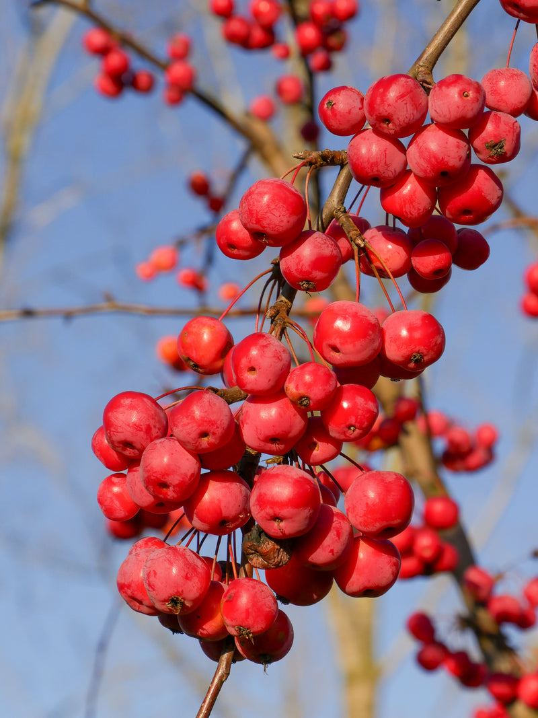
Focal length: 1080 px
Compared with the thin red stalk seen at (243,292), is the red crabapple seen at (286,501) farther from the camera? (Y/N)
N
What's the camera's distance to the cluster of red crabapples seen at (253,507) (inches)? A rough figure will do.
The cluster of red crabapples seen at (253,507) sits about 13 in away.
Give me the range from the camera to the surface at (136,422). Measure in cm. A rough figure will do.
The camera is 33 cm from the surface at (136,422).
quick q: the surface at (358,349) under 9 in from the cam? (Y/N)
N
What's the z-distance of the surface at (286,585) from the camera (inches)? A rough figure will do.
The camera is 13 in from the surface at (286,585).
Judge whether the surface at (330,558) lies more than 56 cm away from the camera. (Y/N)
N
